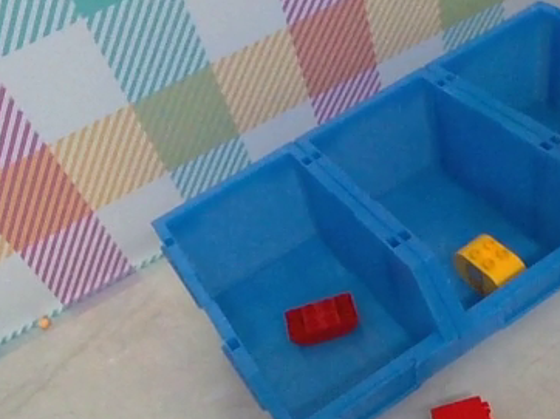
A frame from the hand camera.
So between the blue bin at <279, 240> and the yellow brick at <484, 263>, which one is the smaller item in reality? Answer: yellow brick
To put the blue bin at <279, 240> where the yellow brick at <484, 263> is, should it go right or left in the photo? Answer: right
